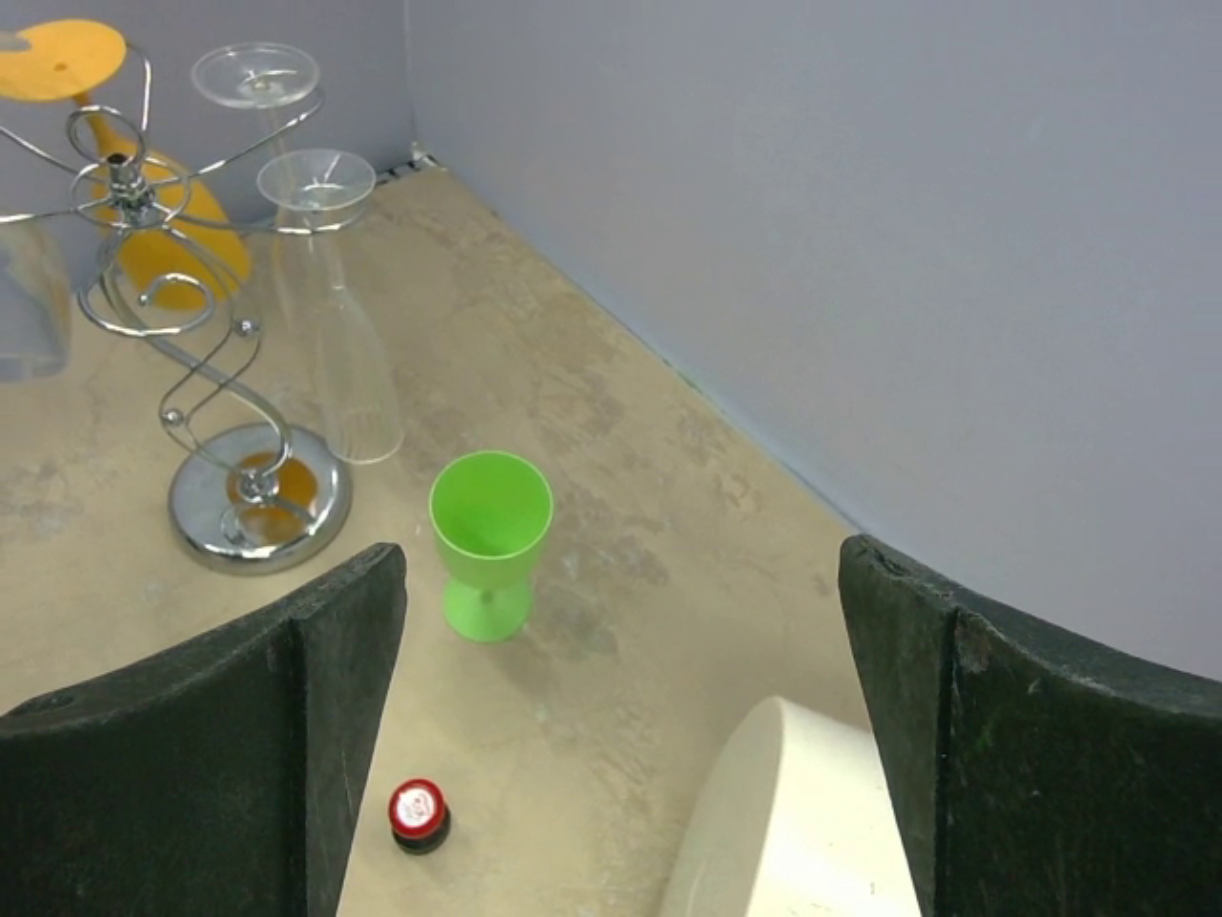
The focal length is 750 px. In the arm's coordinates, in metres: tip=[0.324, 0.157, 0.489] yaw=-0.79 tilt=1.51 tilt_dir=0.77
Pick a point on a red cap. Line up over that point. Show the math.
Red cap: at (417, 803)
Where the gripper would land: (506, 870)
Error right in the image: about -0.063 m
Error up in the image: about 0.029 m
Image right, in the arm's axes = (cos(yaw), sin(yaw)) = (cos(-0.79), sin(-0.79)) = (0.704, -0.710)
Image up, in the arm's axes = (-sin(yaw), cos(yaw)) = (0.710, 0.704)
Move = error right * image right + error up * image up = -0.063 * (0.704, -0.710) + 0.029 * (0.710, 0.704) = (-0.024, 0.065) m
Goal = tip + move = (0.324, 0.157) + (-0.024, 0.065) = (0.300, 0.222) m
Distance to move = sqrt((-0.024)^2 + 0.065^2) = 0.069 m
Lined up to begin with (within 0.02 m)? 0.069 >= 0.02, so no
